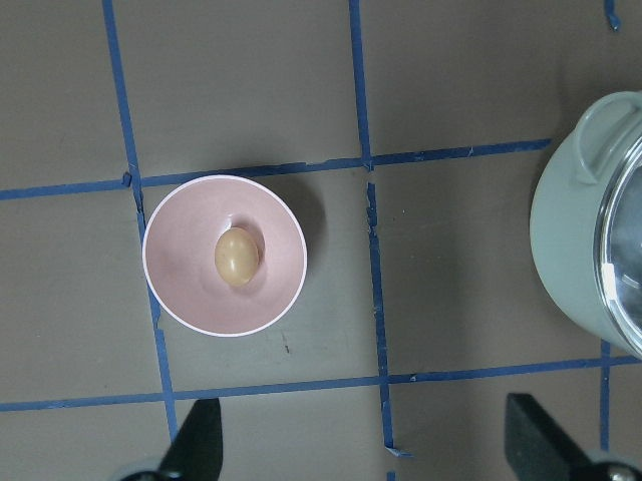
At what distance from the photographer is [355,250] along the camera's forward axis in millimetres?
487

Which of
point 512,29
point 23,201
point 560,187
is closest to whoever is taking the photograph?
point 560,187

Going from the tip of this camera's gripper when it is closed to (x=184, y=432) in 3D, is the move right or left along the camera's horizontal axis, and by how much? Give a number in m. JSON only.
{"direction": "left", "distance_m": 0.050}

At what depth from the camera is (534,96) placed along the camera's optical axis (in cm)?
46.0

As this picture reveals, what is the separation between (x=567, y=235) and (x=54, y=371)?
1.767ft

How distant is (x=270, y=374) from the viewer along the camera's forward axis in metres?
0.511

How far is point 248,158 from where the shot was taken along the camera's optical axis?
0.475 metres

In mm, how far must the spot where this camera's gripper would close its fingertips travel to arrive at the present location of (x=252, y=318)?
299

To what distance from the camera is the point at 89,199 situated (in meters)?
0.484

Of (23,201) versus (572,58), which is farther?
(23,201)

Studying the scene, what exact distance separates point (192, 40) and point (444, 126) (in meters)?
0.264

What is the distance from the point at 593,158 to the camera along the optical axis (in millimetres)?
366

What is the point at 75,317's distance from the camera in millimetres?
504

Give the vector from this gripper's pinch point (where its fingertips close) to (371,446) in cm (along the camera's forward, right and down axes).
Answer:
(36.1, 4.1, 17.2)

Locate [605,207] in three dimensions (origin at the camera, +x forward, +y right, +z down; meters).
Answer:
(0.347, 0.211, -0.026)

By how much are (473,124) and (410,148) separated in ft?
0.218

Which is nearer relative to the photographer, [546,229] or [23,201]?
[546,229]

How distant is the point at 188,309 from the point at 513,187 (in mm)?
345

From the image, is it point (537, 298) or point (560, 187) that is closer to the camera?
point (560, 187)

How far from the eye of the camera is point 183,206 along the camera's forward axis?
1.443 feet

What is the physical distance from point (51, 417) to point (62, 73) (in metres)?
0.375

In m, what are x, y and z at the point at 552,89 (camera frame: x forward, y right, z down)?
(0.458, 0.225, -0.151)

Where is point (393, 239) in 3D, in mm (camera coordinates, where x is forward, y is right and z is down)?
(485, 73, -2)

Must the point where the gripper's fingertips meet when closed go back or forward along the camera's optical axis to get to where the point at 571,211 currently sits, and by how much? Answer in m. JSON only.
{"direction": "forward", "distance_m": 0.225}

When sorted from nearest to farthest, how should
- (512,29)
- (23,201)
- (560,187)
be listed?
(560,187), (512,29), (23,201)

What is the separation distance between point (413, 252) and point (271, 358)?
0.631ft

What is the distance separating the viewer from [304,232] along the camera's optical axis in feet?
1.596
